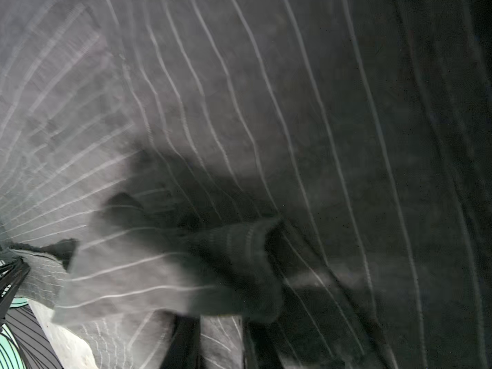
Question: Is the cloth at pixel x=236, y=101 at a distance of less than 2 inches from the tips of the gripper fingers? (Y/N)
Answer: N

